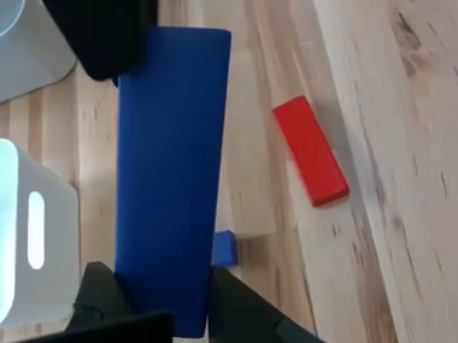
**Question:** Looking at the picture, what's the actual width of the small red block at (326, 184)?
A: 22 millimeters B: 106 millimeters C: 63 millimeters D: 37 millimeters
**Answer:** A

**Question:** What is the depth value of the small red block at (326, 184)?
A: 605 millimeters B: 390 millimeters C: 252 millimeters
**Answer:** C

